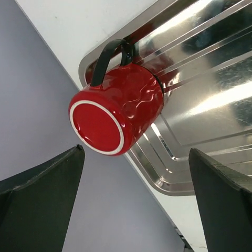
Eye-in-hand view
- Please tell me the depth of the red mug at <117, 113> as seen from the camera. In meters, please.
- 0.196 m
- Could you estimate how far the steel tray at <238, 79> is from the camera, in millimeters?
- 214 mm
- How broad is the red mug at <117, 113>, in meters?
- 0.077 m
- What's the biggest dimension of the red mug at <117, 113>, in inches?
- 4.4 in
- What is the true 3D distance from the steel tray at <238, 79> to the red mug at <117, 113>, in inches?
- 5.1 in
